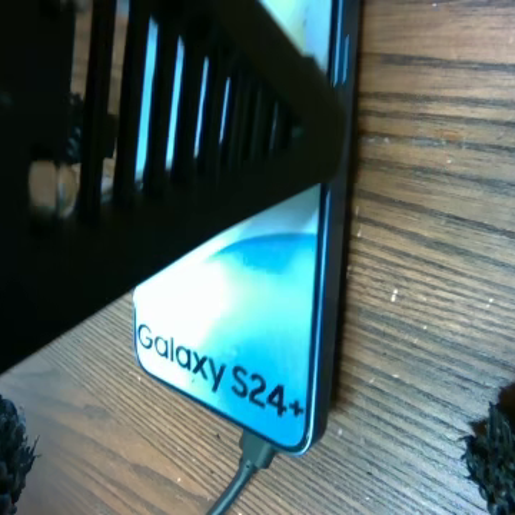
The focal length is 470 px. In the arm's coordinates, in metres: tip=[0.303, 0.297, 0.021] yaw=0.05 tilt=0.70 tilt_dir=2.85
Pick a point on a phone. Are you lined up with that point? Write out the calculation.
Phone: at (239, 306)
Spot straight below the gripper: (331, 376)
Offset right in the image ≈ -0.026 m
Offset up in the image ≈ 0.013 m
Image right, in the arm's axes = (cos(yaw), sin(yaw)) = (cos(0.05), sin(0.05)) = (0.999, 0.050)
Image up, in the arm's axes = (-sin(yaw), cos(yaw)) = (-0.050, 0.999)
Move = offset right · image right + offset up · image up = -0.026 · (0.999, 0.050) + 0.013 · (-0.050, 0.999) = (-0.027, 0.012) m
New position = tip + move = (0.303, 0.297) + (-0.027, 0.012) = (0.276, 0.309) m
Distance to move = √((-0.027)² + 0.012²) = 0.030 m
Lined up (within 0.02 m)? 0.030 ≥ 0.02, so no
